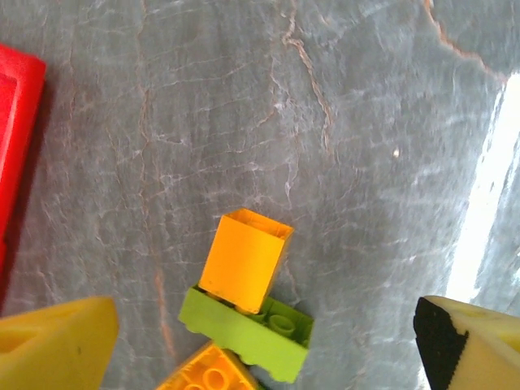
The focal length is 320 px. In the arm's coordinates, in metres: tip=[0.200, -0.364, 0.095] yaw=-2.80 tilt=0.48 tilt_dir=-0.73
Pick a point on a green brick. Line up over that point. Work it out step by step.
Green brick: at (279, 351)
Where the gripper would land: (298, 254)
Error right in the image ≈ -0.006 m
Error up in the image ≈ -0.039 m
Image right, in the arm's axes = (cos(yaw), sin(yaw)) = (cos(-2.80), sin(-2.80)) = (-0.942, -0.335)
Image up, in the arm's axes = (-sin(yaw), cos(yaw)) = (0.335, -0.942)
Move = error right × image right + error up × image up = -0.006 × (-0.942, -0.335) + (-0.039) × (0.335, -0.942) = (-0.007, 0.039) m
Goal = tip + move = (0.200, -0.364) + (-0.007, 0.039) = (0.193, -0.325) m
Length of the move = √((-0.007)² + 0.039²) = 0.040 m
Lined up already (within 0.02 m)? 0.040 ≥ 0.02, so no
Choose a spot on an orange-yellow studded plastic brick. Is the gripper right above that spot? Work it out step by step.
Orange-yellow studded plastic brick: at (249, 243)
Where the gripper would land: (298, 254)
Error right in the image ≈ -0.018 m
Error up in the image ≈ 0.011 m
Image right, in the arm's axes = (cos(yaw), sin(yaw)) = (cos(-2.80), sin(-2.80)) = (-0.942, -0.335)
Image up, in the arm's axes = (-sin(yaw), cos(yaw)) = (0.335, -0.942)
Move = error right × image right + error up × image up = -0.018 × (-0.942, -0.335) + 0.011 × (0.335, -0.942) = (0.021, -0.004) m
Goal = tip + move = (0.200, -0.364) + (0.021, -0.004) = (0.221, -0.368) m
Length of the move = √(0.021² + (-0.004)²) = 0.021 m
Lined up (within 0.02 m)? 0.021 ≥ 0.02, so no
